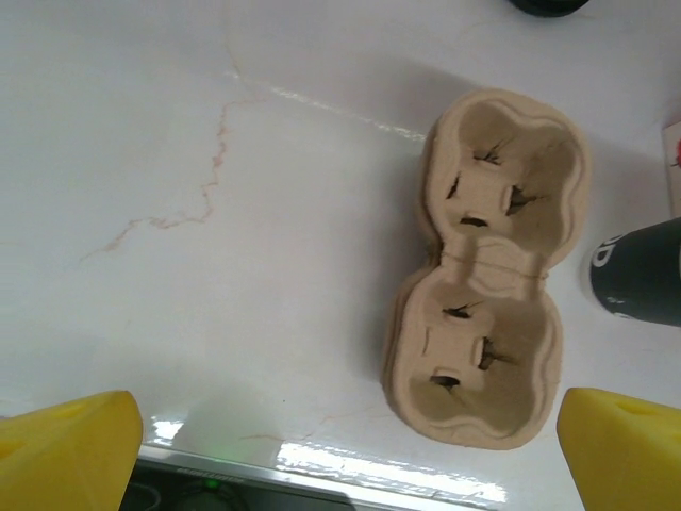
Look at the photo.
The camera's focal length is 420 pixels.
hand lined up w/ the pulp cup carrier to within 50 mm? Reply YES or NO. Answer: NO
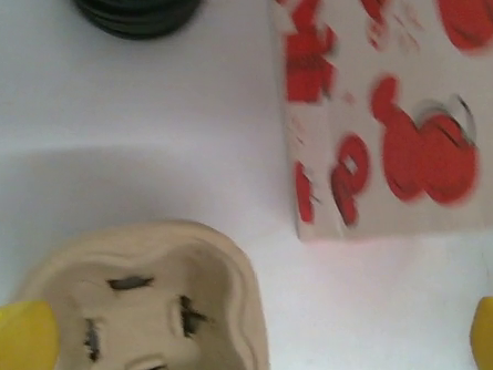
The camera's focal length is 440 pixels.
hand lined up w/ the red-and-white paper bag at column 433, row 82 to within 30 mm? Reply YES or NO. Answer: NO
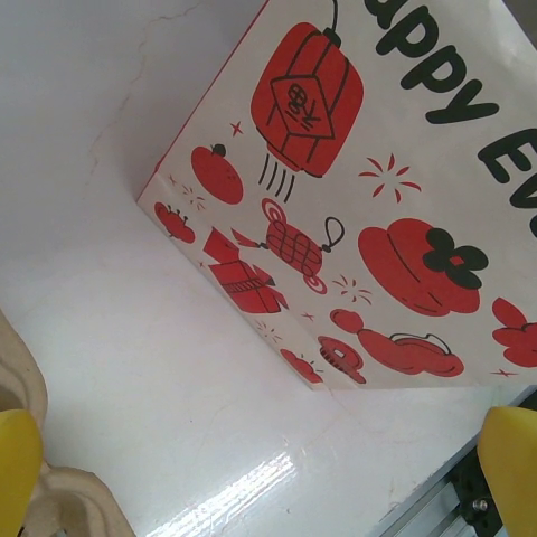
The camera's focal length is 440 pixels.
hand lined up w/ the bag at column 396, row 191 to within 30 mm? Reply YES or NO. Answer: NO
